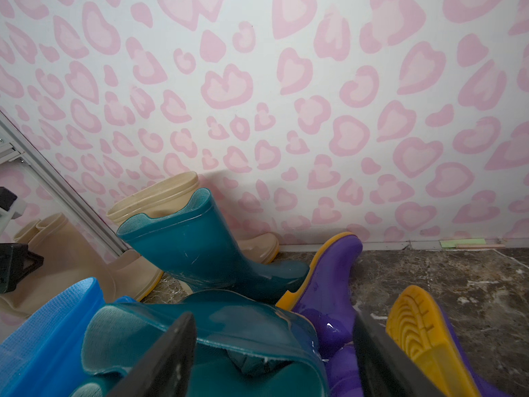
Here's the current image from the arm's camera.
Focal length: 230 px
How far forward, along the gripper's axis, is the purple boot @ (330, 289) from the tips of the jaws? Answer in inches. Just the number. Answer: 8.6
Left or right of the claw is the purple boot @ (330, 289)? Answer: right
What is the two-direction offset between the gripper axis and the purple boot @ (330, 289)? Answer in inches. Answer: 3.8 to the right, 8.8 down
